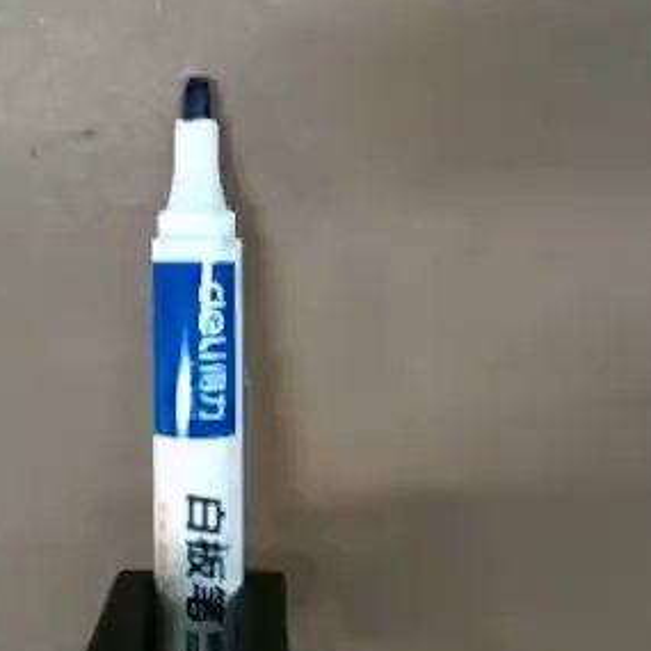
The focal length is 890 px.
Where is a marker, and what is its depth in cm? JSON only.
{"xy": [195, 245], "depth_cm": 14.2}
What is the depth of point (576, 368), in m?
0.147
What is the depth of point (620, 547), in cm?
15.3
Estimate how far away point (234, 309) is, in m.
0.145
